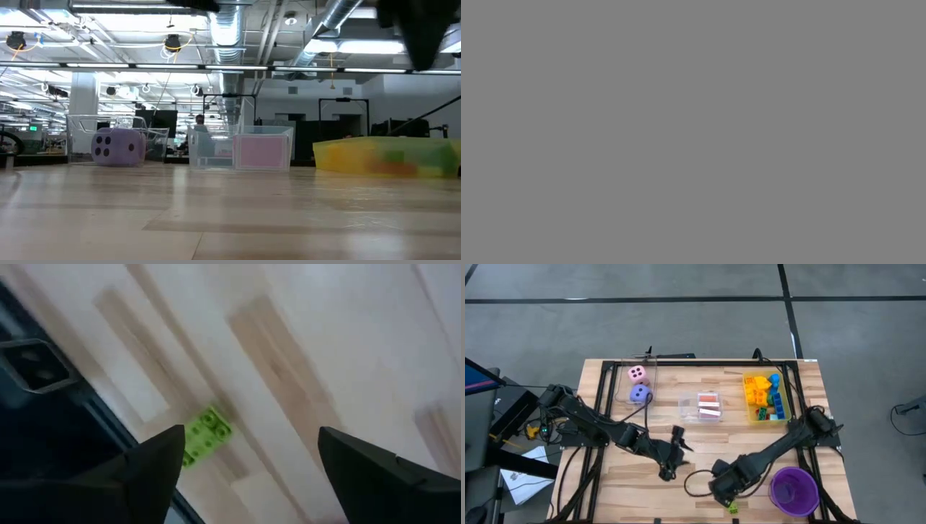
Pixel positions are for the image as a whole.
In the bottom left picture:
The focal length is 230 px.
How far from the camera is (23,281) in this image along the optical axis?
0.204m

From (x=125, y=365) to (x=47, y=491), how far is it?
0.198 meters

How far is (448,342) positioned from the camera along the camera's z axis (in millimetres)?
176

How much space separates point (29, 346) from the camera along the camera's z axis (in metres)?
0.187

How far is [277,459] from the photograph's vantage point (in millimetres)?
229

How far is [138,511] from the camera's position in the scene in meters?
0.065

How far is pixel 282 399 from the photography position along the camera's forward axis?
0.208m

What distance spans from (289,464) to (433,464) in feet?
0.417

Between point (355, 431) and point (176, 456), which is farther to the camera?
point (355, 431)

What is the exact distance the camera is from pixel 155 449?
0.078 m

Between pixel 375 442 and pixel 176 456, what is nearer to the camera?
pixel 176 456

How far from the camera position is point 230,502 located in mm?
254

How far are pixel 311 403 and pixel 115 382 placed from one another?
7.20 inches

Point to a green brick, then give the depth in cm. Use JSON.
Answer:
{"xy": [205, 435], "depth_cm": 20.8}

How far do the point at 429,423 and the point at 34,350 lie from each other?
13.15 inches

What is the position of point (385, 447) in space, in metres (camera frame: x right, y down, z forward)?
(0.140, 0.046, 0.210)

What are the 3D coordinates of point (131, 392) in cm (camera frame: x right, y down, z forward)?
(-9.6, -0.4, 22.6)

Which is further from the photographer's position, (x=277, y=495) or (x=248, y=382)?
(x=277, y=495)
